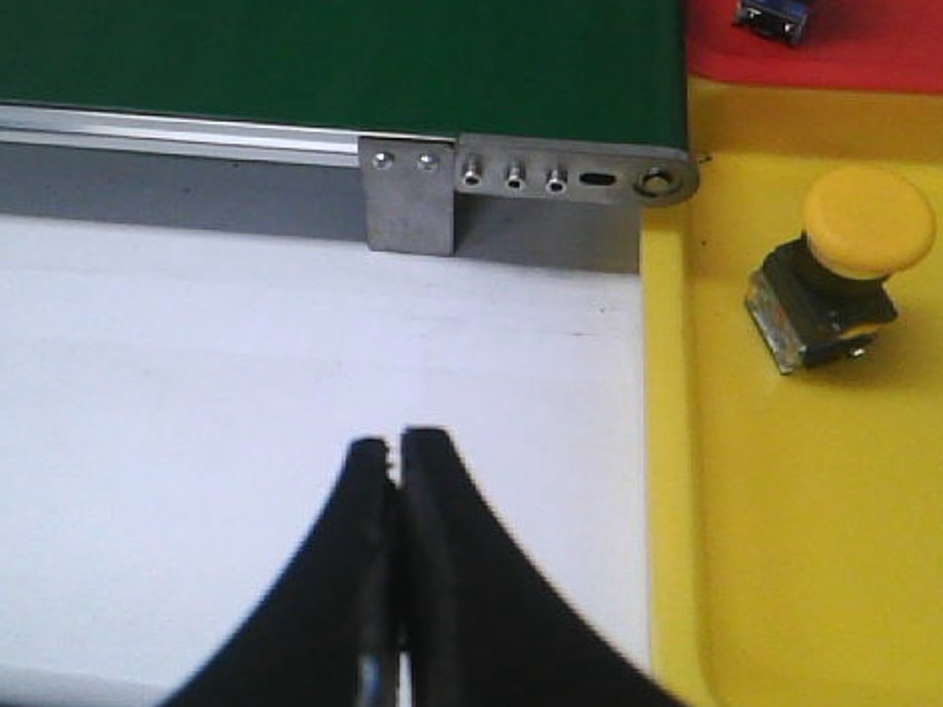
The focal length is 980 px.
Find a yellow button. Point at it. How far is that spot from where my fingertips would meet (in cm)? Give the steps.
Where the fingertips would meet: pixel (414, 512), depth ≈ 11.7 cm
Yellow button: pixel (868, 220), depth ≈ 29.5 cm
Ahead = object depth − fingertip depth = 29.5 − 11.7 = 17.8 cm
Right of the fingertips ≈ 14.0 cm
Down from the fingertips ≈ -3.8 cm
Total distance = √(ahead² + right² + down²) = √(17.8² + 14.0² + (-3.8)²) = 23.0 cm
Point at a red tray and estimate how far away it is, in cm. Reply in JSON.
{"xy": [926, 10], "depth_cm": 44.5}
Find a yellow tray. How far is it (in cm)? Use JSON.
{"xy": [842, 510], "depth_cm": 32.4}
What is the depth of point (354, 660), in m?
0.070
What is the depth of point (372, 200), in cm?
36.0
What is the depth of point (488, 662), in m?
0.069
